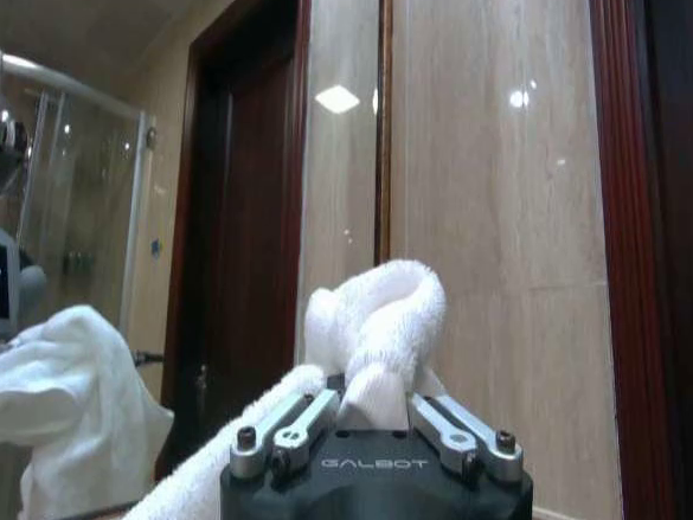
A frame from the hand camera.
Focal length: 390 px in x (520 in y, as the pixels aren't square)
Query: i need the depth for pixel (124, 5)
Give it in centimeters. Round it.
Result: 197 centimeters
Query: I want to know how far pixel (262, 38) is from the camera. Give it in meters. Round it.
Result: 1.53 meters
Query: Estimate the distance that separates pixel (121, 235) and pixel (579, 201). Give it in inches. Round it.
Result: 82 inches
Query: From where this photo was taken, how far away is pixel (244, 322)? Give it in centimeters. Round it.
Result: 141 centimeters
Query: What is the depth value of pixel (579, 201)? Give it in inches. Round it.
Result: 27 inches
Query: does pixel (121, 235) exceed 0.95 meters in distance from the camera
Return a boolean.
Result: true
